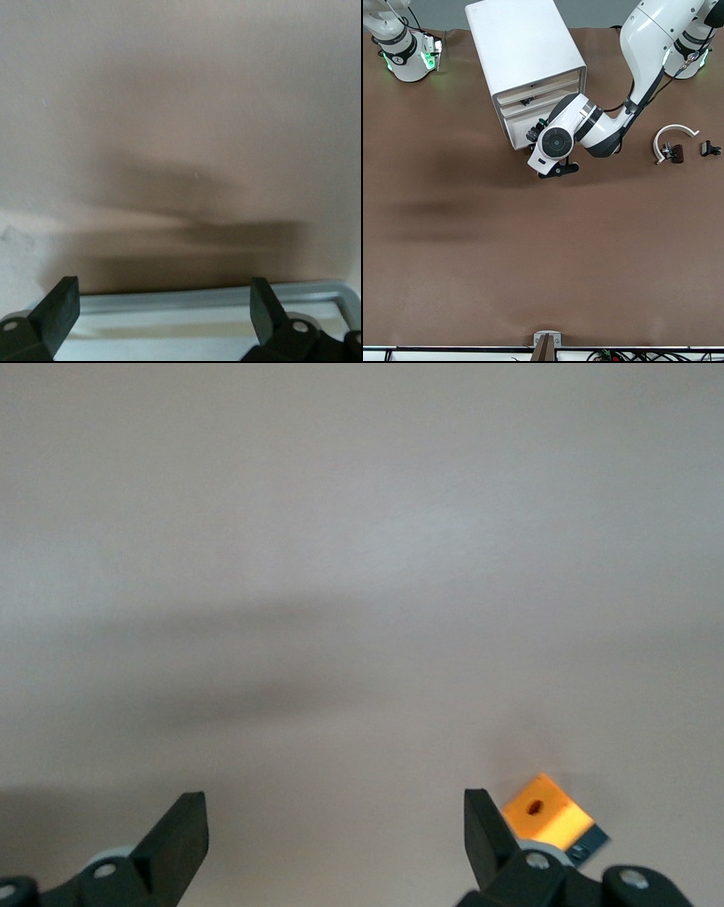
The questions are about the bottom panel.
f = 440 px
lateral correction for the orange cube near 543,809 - 21 cm to the right
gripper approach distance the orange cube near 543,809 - 31 cm
